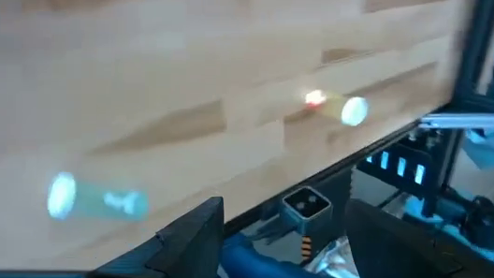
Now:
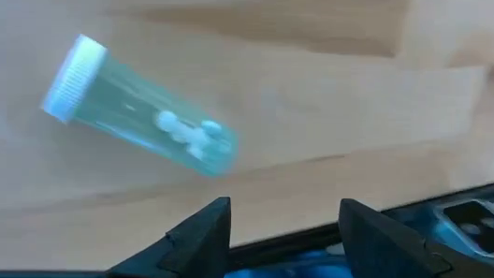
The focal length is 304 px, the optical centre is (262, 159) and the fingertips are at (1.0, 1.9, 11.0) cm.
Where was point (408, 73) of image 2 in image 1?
[236, 136]
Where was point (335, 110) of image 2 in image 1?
[202, 166]
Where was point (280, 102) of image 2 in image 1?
[169, 173]
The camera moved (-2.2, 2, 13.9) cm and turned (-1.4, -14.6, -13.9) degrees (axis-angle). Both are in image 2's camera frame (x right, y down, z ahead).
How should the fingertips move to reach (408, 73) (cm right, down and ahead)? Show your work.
In image 1: (236, 136)
Lens distortion: small
Corrected for the turn = (236, 136) rotated by (1.4, 14.6, 13.9) degrees = (321, 132)
Shift in x = 321 - 408 = -87 px
Pixels from centre = 321 - 262 = 59 px
Depth = (focal length · move right - pixels from centre · move ahead) / shift = (304 · (-2.2) - 59 · 13.9) / (-87) = (-668.8 - 820.1) / (-87) = -1488.9 / (-87) = 17.1 cm
Right of the camera = (x - centre x) · depth / focal length = (408 - 262) · 17.1 / 304 = 8.2 cm
Down from the camera = (y - centre y) · depth / focal length = (73 - 159) · 17.1 / 304 = -4.8 cm
From the fingertips = (right, down, depth) - fingertips = (8.2, -4.8, 17.1) - (1.0, 1.9, 11.0) = (7.2, -6.7, 6.1) cm
Would closing now pinch that exact spot? no
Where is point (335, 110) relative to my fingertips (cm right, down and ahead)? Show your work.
In image 1: (202, 166)
Lens distortion: small
Corrected for the turn = (202, 166) rotated by (1.4, 14.6, 13.9) degrees = (280, 153)
Shift in x = 280 - 335 = -55 px
Pixels from centre = 280 - 262 = 18 px
Depth = (focal length · move right - pixels from centre · move ahead) / shift = (304 · (-2.2) - 18 · 13.9) / (-55) = (-668.8 - 250.2) / (-55) = -919 / (-55) = 16.7 cm
Right of the camera = (x - centre x) · depth / focal length = (335 - 262) · 16.7 / 304 = 4.0 cm
Down from the camera = (y - centre y) · depth / focal length = (110 - 159) · 16.7 / 304 = -2.7 cm
From the fingertips = (right, down, depth) - fingertips = (4.0, -2.7, 16.7) - (1.0, 1.9, 11.0) = (3.0, -4.6, 5.7) cm
Would closing now pinch that exact spot? no
